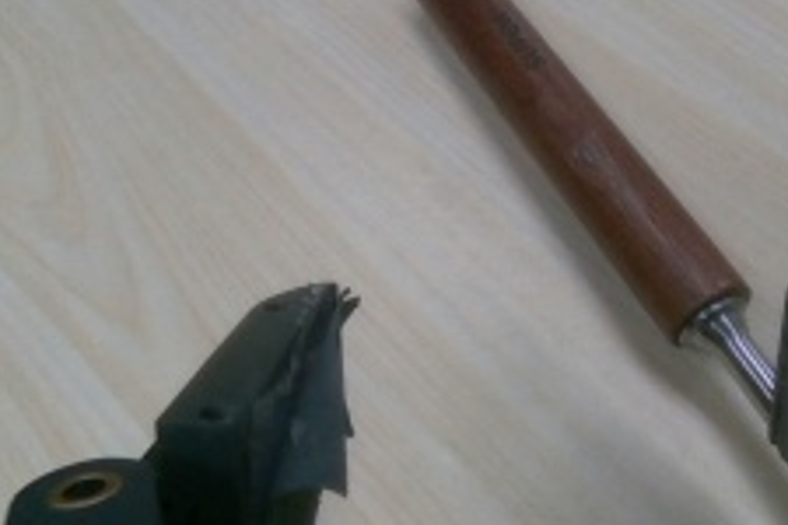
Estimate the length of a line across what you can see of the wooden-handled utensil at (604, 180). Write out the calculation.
True size: about 1.7 cm
Edge pixels: (572, 205), (640, 155)
Size in the image = sqrt((640 - 572)^2 + (205 - 155)^2) = 84 px
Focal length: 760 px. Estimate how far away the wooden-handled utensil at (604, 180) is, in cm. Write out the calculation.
Distance = focal length * true size / size in the image = 760 * 1.7 / 84 = 15.4 cm
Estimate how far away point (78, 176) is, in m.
0.19
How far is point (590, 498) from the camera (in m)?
0.14
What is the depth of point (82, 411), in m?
0.16
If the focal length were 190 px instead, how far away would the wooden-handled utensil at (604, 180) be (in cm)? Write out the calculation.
Distance = focal length * true size / size in the image = 190 * 1.7 / 84 = 3.8 cm
